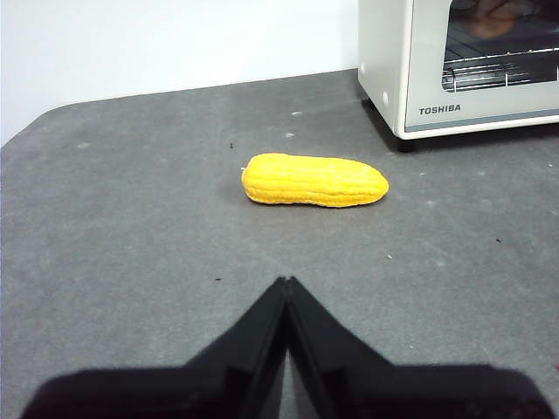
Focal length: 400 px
The maximum extent of the yellow corn cob at (314, 179) is roughly 13.6 centimeters.
The real-world width of the yellow corn cob at (314, 179) is close to 4.4 centimeters.
The picture puts the yellow corn cob at (314, 179) at a depth of 35.5 centimeters.
